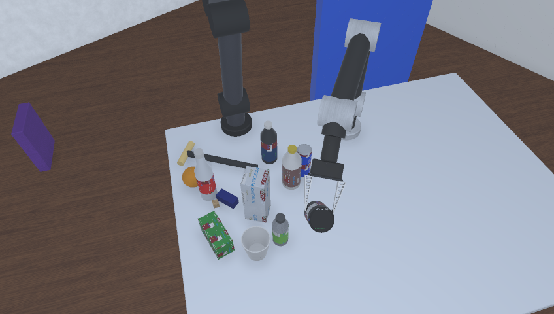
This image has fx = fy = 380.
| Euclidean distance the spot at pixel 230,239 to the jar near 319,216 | 1 ft |
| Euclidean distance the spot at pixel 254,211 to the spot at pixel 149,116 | 6 ft |
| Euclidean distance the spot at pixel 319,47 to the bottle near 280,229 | 5 ft |
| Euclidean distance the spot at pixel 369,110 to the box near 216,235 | 3 ft |
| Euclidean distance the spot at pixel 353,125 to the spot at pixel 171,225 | 4 ft |
